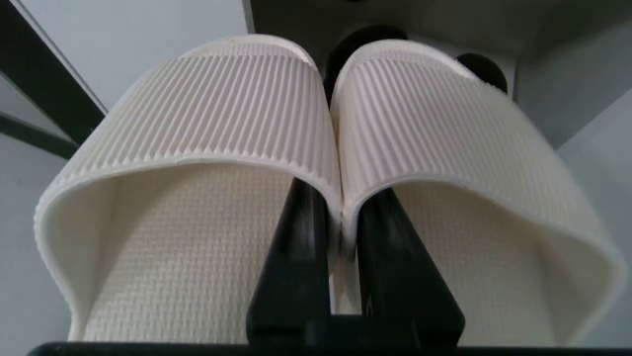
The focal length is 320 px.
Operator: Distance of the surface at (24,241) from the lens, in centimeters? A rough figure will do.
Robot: approximately 72 cm
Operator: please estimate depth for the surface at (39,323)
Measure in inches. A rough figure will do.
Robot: approximately 25 in
